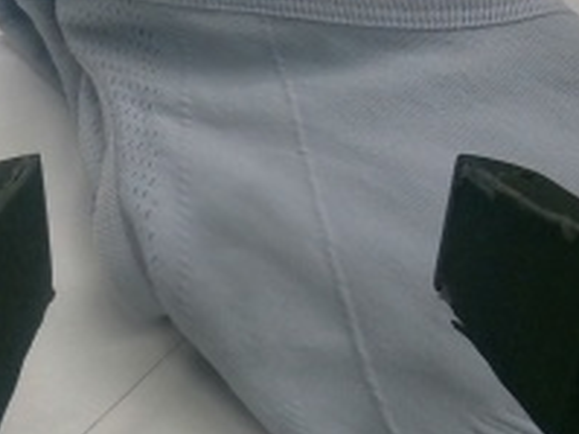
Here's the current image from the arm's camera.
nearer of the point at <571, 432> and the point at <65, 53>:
The point at <571, 432>
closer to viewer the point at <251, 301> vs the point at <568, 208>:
The point at <568, 208>
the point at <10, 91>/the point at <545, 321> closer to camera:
The point at <545, 321>
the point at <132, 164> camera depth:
7.0 in
